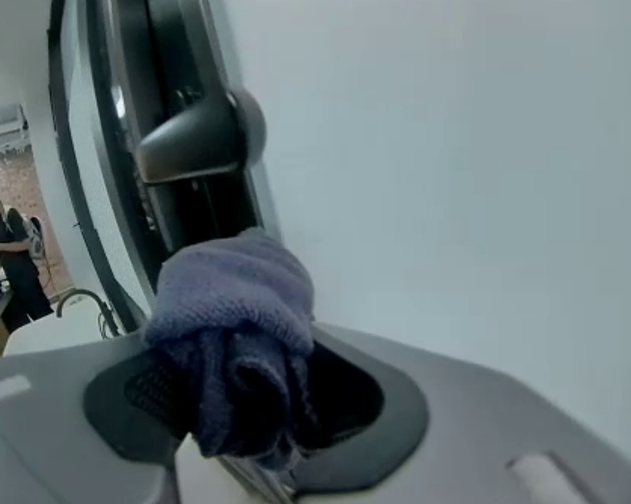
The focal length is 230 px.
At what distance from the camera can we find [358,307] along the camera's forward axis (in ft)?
0.497

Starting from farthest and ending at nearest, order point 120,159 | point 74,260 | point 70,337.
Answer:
point 74,260
point 70,337
point 120,159

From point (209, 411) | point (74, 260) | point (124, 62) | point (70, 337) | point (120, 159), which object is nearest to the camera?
point (209, 411)

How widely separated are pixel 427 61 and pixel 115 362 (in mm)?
161

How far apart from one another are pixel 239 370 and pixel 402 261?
9.3cm

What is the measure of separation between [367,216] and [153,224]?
173 millimetres

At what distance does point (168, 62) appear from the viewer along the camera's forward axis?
0.365ft

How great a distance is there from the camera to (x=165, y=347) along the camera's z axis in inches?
2.77

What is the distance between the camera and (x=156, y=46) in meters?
0.106

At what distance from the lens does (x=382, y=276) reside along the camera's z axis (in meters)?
0.133

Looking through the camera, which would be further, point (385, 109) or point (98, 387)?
point (385, 109)

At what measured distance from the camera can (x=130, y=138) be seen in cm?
12.8

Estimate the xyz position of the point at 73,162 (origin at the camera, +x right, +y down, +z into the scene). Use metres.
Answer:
(-1.607, -0.554, 0.899)

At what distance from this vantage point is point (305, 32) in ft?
0.270

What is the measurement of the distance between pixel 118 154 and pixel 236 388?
0.212 meters

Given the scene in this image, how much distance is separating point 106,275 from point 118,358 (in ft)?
5.961

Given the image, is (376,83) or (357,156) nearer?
(376,83)

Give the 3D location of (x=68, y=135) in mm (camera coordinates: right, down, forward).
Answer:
(-1624, -739, 818)

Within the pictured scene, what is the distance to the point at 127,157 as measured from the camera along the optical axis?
144mm

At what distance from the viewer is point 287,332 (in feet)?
0.270

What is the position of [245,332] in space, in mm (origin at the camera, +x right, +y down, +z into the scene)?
(-24, 30, 79)

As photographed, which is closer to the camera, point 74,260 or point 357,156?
point 357,156
